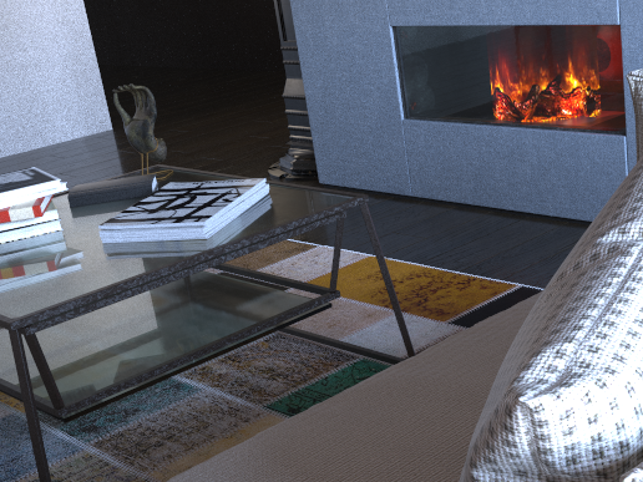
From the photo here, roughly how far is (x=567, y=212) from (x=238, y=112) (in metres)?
2.98

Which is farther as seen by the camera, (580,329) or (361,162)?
(361,162)

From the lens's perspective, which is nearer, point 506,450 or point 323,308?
point 506,450

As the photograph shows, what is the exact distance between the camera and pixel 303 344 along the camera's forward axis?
259cm

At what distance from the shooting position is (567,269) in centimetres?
81

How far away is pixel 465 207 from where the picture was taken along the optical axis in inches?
140

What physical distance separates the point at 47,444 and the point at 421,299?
0.97m

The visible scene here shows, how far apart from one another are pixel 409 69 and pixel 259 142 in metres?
1.58

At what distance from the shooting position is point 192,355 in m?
2.05

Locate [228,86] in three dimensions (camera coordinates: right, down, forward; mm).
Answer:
(-547, -922, 6858)

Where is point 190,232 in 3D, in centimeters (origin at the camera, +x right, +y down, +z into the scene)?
(-24, -1, 209)

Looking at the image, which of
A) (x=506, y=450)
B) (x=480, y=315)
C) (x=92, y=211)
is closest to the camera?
(x=506, y=450)

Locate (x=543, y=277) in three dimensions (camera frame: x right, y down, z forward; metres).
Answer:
(0.57, 0.09, 2.81)

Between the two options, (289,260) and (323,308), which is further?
(289,260)

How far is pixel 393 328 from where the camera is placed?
2599 millimetres

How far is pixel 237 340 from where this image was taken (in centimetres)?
211

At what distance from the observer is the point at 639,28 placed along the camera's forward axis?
2.85 m

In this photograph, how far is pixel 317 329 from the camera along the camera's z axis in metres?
2.67

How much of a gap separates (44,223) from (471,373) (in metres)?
1.20

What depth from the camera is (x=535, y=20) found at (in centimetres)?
310

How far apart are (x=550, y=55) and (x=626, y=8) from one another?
31 cm

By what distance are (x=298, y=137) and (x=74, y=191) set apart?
1925 mm

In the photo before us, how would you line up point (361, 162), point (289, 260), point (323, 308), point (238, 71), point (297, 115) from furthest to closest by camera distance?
point (238, 71), point (297, 115), point (361, 162), point (289, 260), point (323, 308)
